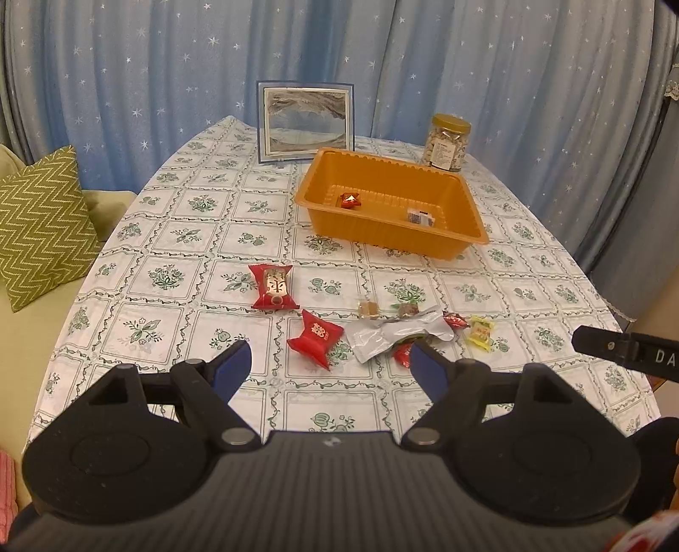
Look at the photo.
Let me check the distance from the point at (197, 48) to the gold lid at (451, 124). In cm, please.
70.9
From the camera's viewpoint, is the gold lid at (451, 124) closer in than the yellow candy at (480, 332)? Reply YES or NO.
NO
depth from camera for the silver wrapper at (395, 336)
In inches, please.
12.2
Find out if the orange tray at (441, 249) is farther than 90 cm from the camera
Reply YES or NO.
NO
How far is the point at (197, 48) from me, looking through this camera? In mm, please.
672
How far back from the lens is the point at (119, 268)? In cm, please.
35.2
